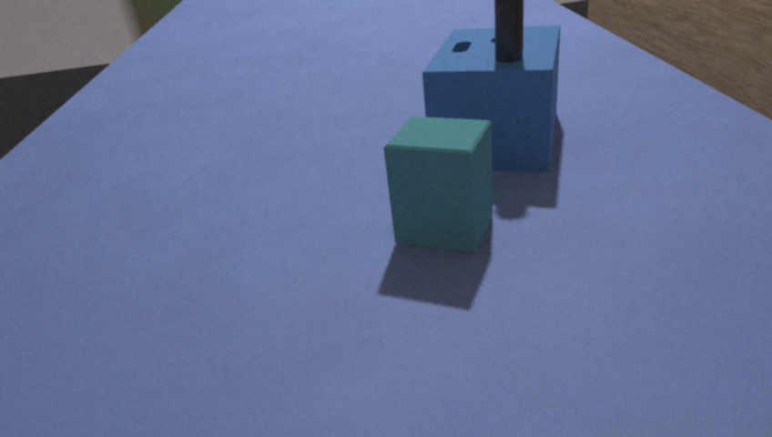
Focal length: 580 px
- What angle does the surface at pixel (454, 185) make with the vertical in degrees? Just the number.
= 0
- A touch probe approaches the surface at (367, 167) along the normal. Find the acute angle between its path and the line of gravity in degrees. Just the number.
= 0
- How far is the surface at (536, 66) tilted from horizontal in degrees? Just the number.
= 1
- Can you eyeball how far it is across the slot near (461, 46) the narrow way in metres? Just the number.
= 0.01
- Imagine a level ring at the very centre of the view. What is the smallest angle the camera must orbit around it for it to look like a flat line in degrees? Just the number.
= 31
